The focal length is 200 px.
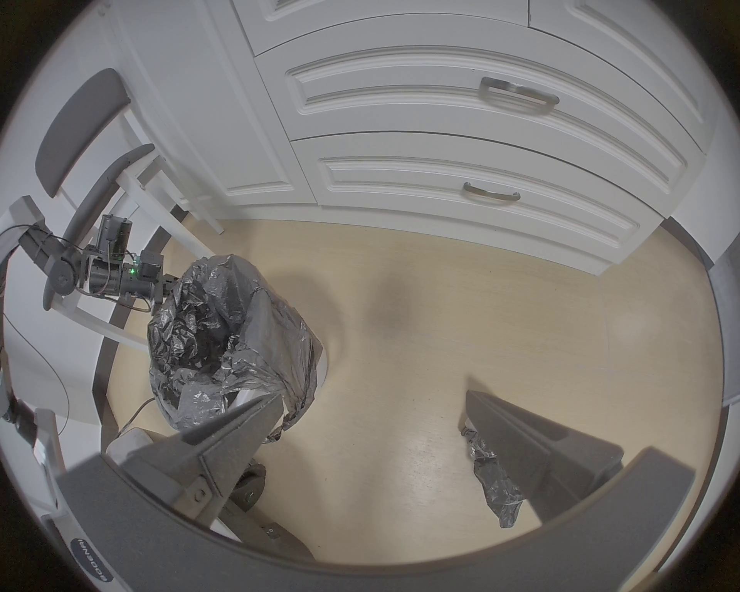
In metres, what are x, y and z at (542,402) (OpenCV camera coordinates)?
(0.341, 0.210, 0.287)

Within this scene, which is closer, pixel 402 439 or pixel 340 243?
pixel 402 439

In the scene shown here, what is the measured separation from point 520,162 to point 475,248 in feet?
0.786

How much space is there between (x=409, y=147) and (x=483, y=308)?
1.145 ft

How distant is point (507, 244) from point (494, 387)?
0.331m

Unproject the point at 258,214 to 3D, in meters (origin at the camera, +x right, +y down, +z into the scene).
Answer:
(-0.393, -0.289, 0.623)

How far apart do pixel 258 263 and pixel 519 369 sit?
720 mm

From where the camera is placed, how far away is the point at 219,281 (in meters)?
0.224

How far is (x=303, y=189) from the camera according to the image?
17.97 inches

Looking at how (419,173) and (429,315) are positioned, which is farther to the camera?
(429,315)

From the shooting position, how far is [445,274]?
0.443 metres

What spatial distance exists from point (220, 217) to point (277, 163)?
52.8 centimetres

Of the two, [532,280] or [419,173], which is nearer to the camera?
[419,173]

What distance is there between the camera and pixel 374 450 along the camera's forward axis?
1.023 ft

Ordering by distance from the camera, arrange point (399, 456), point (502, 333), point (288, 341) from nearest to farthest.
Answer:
1. point (288, 341)
2. point (399, 456)
3. point (502, 333)

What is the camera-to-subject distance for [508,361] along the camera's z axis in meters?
0.339

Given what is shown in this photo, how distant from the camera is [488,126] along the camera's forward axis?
0.214 meters

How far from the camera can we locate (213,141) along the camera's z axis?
0.343 m

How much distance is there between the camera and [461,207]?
1.221 feet

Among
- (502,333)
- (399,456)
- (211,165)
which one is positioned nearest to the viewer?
(399,456)

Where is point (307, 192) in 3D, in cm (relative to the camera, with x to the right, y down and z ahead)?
(-15.9, -26.2, 46.3)

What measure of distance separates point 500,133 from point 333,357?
0.499 m

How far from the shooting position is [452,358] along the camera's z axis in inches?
14.32
